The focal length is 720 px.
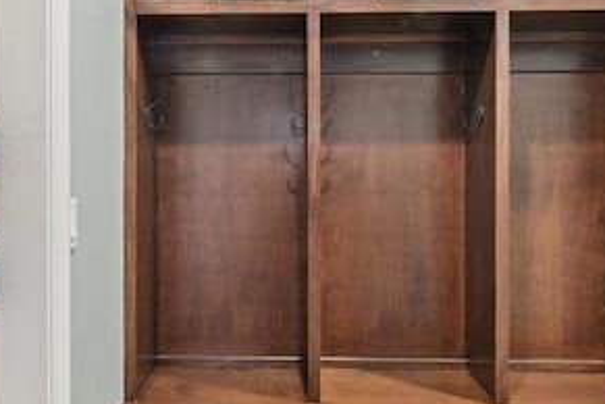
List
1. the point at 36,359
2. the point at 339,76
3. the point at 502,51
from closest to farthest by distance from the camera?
the point at 36,359 → the point at 502,51 → the point at 339,76

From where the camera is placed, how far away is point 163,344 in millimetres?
2208

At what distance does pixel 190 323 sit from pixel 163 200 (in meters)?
0.39

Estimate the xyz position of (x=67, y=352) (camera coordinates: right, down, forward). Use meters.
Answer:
(-0.46, 0.29, 1.39)

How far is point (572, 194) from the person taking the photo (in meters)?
2.21

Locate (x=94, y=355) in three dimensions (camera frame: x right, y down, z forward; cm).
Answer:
(-46, 34, 159)

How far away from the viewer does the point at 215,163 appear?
220 centimetres

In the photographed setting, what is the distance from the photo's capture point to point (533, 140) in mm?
2210

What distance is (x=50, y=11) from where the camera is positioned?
1319 millimetres

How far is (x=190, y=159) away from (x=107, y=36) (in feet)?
1.94

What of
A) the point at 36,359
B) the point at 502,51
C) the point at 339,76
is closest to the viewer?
the point at 36,359

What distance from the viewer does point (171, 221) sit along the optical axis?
2202mm

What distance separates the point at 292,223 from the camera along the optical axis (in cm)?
222

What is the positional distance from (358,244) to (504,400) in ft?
2.03

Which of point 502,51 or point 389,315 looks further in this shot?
point 389,315

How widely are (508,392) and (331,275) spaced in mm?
609

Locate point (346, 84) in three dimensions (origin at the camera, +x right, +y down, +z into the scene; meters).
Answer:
(0.13, -0.36, 2.20)

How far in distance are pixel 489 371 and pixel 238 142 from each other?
0.97m

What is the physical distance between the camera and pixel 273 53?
85.3 inches

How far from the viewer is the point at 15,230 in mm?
1328

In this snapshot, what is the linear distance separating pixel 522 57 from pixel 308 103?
74 cm

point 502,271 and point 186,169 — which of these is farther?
point 186,169
